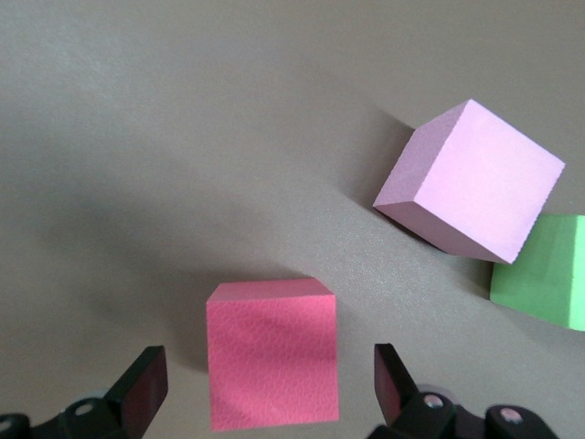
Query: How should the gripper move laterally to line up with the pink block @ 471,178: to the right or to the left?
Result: Right.
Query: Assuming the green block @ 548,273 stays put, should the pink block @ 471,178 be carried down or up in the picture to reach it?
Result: Down.
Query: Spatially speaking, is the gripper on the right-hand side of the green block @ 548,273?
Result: No.
